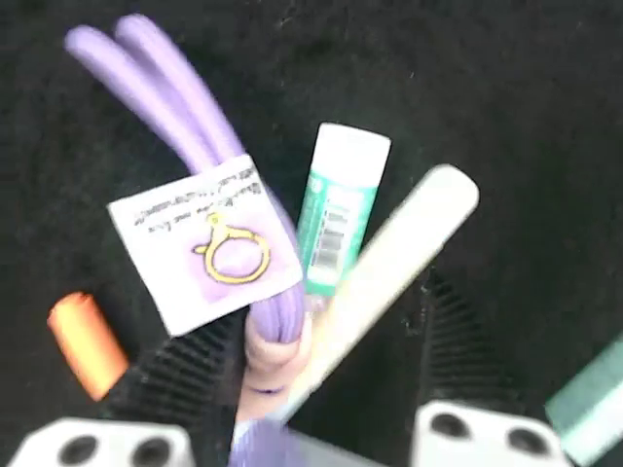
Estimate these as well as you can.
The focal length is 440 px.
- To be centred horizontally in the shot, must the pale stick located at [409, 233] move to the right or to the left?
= left
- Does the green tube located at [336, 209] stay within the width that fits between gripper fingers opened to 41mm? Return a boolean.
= True
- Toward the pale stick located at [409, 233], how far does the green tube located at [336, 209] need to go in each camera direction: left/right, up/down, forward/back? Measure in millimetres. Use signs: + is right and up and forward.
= (23, -7, 9)
